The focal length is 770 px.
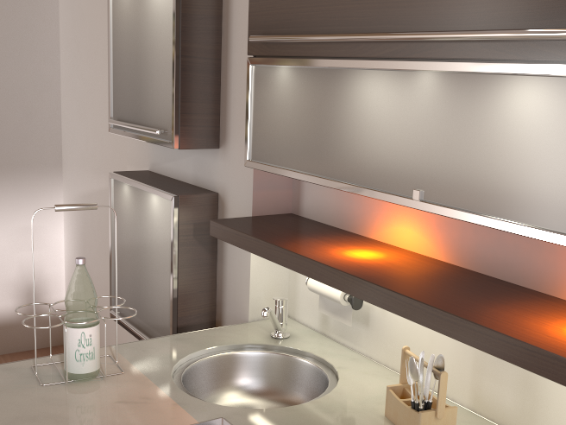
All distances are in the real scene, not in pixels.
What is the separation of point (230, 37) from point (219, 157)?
396 millimetres

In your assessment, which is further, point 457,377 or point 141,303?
point 141,303

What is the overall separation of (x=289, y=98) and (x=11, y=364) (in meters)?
1.03

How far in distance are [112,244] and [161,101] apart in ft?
2.45

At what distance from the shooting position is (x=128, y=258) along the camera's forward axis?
2.92 meters

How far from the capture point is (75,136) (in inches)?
170

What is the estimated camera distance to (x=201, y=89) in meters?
2.51

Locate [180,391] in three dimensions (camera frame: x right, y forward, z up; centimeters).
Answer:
(-26, 194, -46)

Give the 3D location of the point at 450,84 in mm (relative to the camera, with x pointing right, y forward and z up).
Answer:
(321, 1460, 244)

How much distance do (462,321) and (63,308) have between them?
3657 mm

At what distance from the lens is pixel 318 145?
6.02 ft

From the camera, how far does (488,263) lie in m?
1.81

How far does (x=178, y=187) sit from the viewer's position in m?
2.69

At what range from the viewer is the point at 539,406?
67.2 inches

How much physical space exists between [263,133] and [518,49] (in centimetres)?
87

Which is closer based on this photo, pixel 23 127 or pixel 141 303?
pixel 141 303

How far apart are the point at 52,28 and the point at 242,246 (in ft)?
8.97

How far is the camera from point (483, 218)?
1.40 metres

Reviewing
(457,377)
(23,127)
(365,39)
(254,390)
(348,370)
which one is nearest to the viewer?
(365,39)

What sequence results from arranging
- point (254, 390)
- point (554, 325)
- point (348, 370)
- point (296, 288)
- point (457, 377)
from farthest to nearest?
point (296, 288) → point (254, 390) → point (348, 370) → point (457, 377) → point (554, 325)

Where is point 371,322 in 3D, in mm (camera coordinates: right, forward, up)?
(256, 2200, -318)

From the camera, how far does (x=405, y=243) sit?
205 centimetres

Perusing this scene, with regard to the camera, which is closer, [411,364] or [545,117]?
[545,117]
